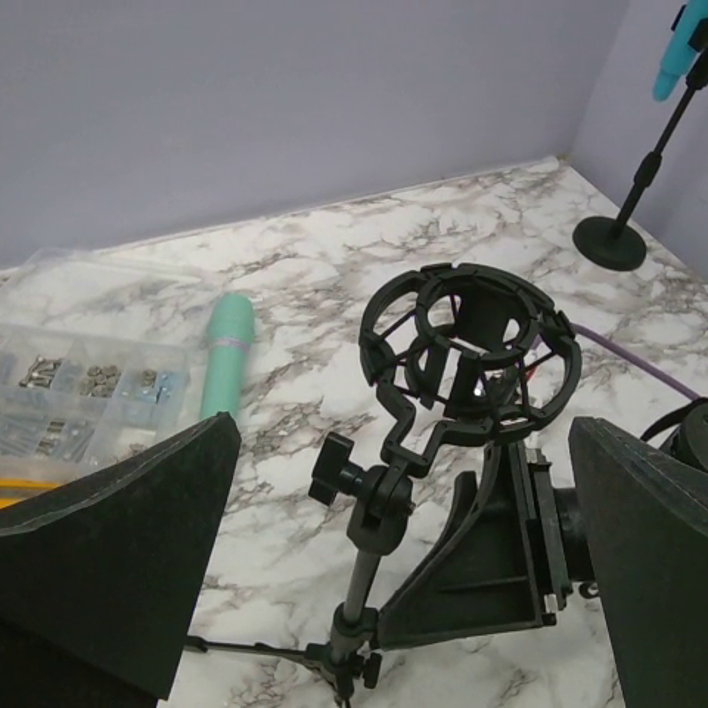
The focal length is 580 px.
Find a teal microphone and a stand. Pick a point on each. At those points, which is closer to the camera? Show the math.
Teal microphone: pixel (232, 317), depth ≈ 57.1 cm
Stand: pixel (606, 242), depth ≈ 83.7 cm
Compare the depths: 57.1 < 83.7
Answer: teal microphone
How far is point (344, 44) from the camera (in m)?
0.643
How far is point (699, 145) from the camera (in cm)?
82.0
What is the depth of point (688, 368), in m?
0.714
